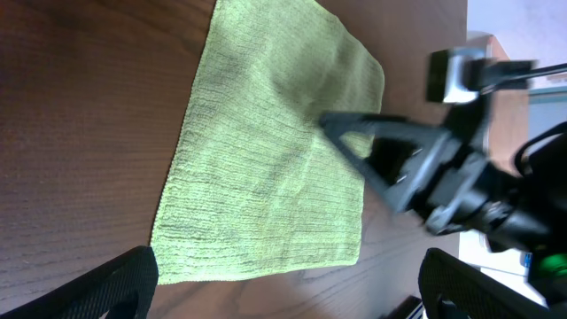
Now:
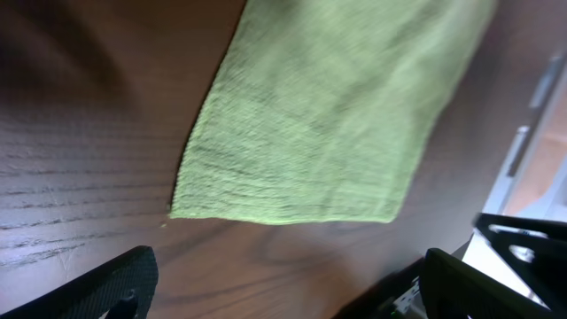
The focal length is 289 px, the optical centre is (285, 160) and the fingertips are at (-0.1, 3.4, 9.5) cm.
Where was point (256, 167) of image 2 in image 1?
[212, 232]
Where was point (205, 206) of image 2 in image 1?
[175, 272]
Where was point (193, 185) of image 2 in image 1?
[163, 256]
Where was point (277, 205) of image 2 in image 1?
[237, 261]
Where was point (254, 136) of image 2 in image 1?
[206, 209]
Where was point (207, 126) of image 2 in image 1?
[168, 207]
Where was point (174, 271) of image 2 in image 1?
out of view
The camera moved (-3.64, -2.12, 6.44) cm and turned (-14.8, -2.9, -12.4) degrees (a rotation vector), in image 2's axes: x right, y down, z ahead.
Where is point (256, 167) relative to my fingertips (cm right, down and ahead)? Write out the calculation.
Match in image 1: (212, 232)
Lens distortion: small
With the camera's turn undone = (212, 232) rotated by (14.8, 2.9, 12.4) degrees = (224, 141)
Parallax in x = 224 − 256 = -32 px
Pixels from centre = 224 − 285 = -61 px
Depth = (focal length × move right − pixels from centre × move ahead) / parallax = (289 × (-3.64) − (-61) × 6.44) / (-32) = (-1051.96 − (-392.84)) / (-32) = -659.12 / (-32) = 20.6 cm
Right of the camera = (x − centre x) × depth / focal length = (256 − 285) × 20.6 / 289 = -2.1 cm
Down from the camera = (y − centre y) × depth / focal length = (167 − 160) × 20.6 / 289 = 0.5 cm
Offset = (right, down, depth) − fingertips = (-2.1, 0.5, 20.6) − (-0.1, 3.4, 9.5) = (-2.0, -2.9, 11.1) cm
Between the fingers? no
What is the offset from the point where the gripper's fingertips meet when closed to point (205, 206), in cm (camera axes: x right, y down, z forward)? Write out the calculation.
Match in image 1: (175, 272)
Lens distortion: small
With the camera's turn undone = (175, 272) rotated by (14.8, 2.9, 12.4) degrees = (184, 169)
Parallax in y = 169 − 206 = -37 px
Pixels from centre = 169 − 160 = 9 px
Depth = (focal length × move down − pixels from centre × move ahead) / parallax = (289 × (-2.12) − 9 × 6.44) / (-37) = (-612.68 − 57.96) / (-37) = -670.64 / (-37) = 18.1 cm
Right of the camera = (x − centre x) × depth / focal length = (205 − 285) × 18.1 / 289 = -5.0 cm
Down from the camera = (y − centre y) × depth / focal length = (206 − 160) × 18.1 / 289 = 2.9 cm
Offset = (right, down, depth) − fingertips = (-5.0, 2.9, 18.1) − (-0.1, 3.4, 9.5) = (-4.9, -0.5, 8.6) cm
Between the fingers? no
